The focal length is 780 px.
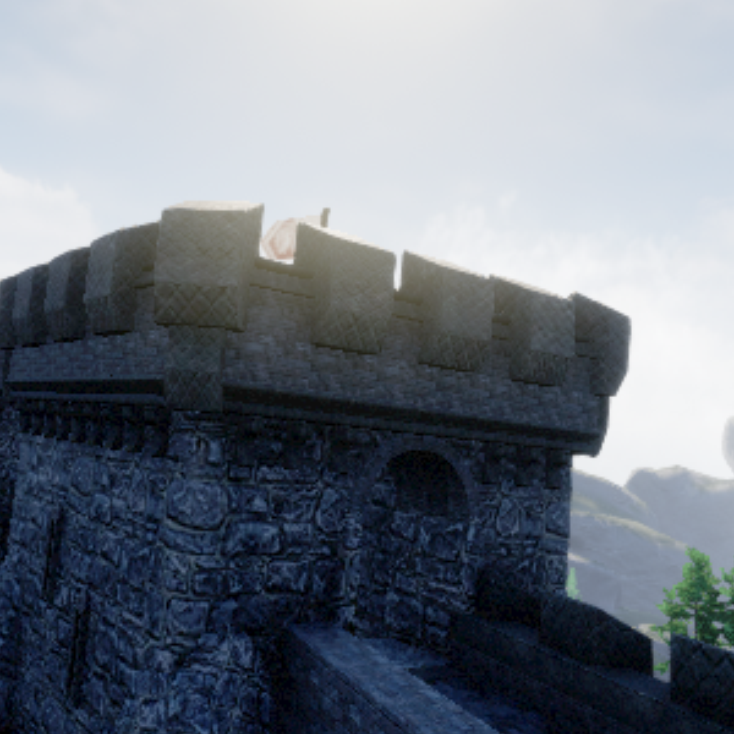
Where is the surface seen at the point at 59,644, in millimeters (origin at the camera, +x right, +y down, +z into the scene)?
(-6417, 5788, 15660)

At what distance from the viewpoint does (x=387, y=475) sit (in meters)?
20.7

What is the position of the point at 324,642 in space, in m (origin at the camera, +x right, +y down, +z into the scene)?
(-0.76, 4.38, 12.57)

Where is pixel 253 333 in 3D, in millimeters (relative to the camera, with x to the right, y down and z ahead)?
(-1913, -519, 12596)

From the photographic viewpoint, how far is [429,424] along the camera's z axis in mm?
15303

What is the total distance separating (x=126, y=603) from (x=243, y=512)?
9.38 ft

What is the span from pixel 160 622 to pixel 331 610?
314 centimetres

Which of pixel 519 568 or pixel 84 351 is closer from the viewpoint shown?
pixel 84 351

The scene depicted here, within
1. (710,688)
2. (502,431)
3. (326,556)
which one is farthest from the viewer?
(502,431)

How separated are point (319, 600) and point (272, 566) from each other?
122 cm

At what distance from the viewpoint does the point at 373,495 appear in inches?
827

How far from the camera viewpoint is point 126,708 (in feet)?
40.8

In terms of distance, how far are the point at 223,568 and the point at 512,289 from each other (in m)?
8.29

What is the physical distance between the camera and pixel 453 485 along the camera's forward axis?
1648 centimetres

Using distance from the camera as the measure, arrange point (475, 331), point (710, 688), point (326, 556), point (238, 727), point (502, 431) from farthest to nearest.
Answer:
1. point (502, 431)
2. point (475, 331)
3. point (326, 556)
4. point (238, 727)
5. point (710, 688)

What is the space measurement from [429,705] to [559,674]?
13.6ft

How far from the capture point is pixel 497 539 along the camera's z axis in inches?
669

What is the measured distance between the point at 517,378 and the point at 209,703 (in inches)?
337

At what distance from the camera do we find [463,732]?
9340 millimetres

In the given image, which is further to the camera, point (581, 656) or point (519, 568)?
point (519, 568)

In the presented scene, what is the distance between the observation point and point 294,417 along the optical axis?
1319 cm

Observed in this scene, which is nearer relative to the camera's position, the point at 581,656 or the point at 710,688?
the point at 710,688

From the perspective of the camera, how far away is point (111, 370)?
14.2 m
